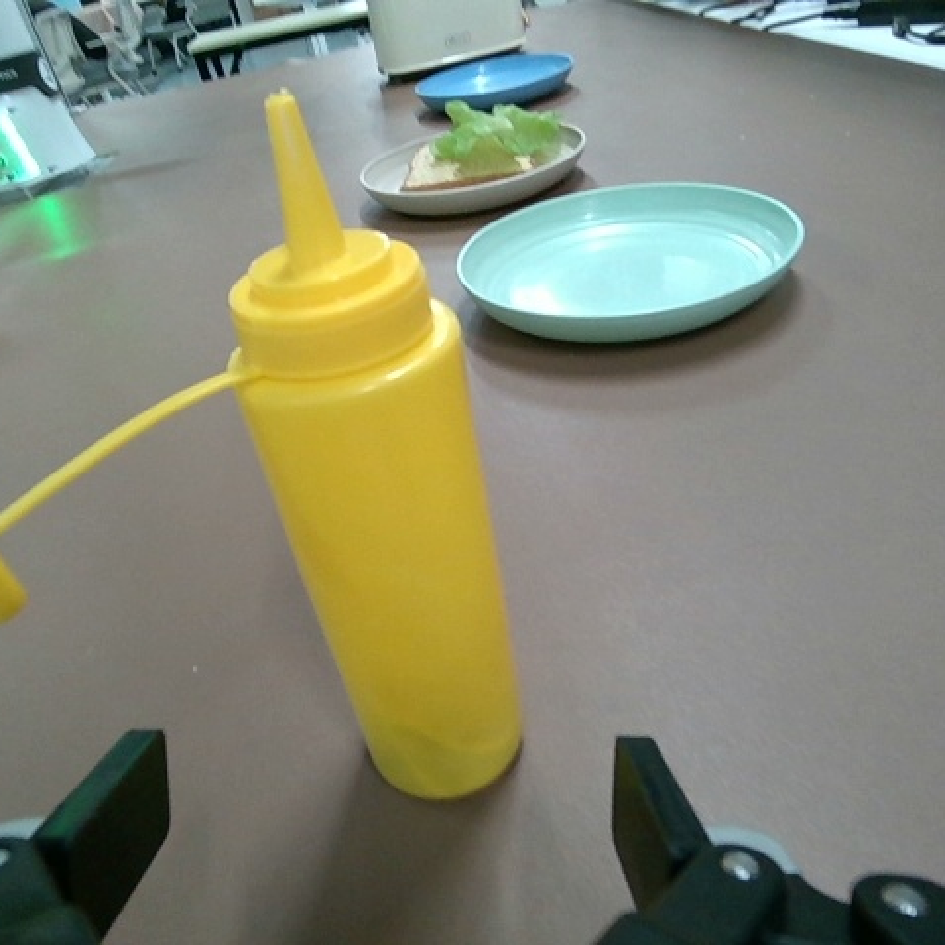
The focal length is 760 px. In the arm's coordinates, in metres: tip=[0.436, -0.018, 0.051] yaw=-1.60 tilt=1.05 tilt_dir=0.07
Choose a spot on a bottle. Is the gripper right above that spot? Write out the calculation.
Bottle: at (375, 534)
Where the gripper would land: (447, 876)
Offset right in the image: about 0.005 m (as if seen from straight overhead; perspective puts the point's pixel left of the landing spot)
Offset up in the image: about 0.020 m
Image right, in the arm's axes = (cos(yaw), sin(yaw)) = (cos(-1.60), sin(-1.60)) = (-0.029, -1.000)
Image up, in the arm's axes = (-sin(yaw), cos(yaw)) = (1.000, -0.029)
Move = offset right * image right + offset up * image up = 0.005 * (-0.029, -1.000) + 0.020 * (1.000, -0.029) = (0.020, -0.006) m
Target = tip + move = (0.436, -0.018) + (0.020, -0.006) = (0.456, -0.024) m
Length of the move = sqrt(0.020^2 + (-0.006)^2) = 0.021 m
Lined up (within 0.02 m)? 0.021 >= 0.02, so no
